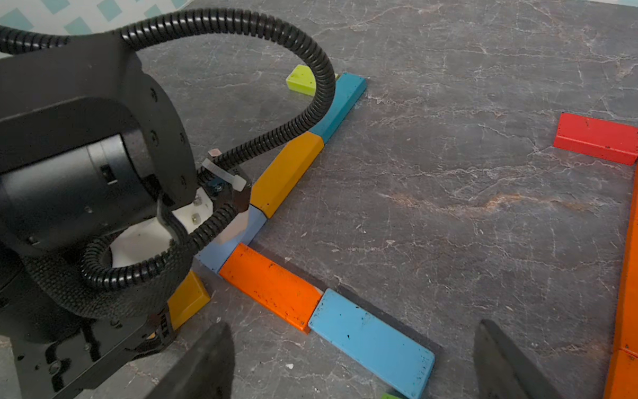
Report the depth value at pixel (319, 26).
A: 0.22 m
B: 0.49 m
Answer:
B: 0.49 m
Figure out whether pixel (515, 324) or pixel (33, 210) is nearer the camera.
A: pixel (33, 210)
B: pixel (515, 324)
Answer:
A: pixel (33, 210)
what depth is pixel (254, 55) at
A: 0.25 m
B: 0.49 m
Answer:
B: 0.49 m
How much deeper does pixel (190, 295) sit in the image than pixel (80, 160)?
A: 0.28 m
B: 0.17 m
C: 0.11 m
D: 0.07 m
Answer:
B: 0.17 m
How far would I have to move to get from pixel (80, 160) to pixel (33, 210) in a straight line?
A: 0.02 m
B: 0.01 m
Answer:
A: 0.02 m
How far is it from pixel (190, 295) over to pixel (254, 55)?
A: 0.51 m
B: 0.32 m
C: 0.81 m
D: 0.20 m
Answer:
B: 0.32 m
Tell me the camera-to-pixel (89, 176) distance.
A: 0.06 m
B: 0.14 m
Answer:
B: 0.14 m
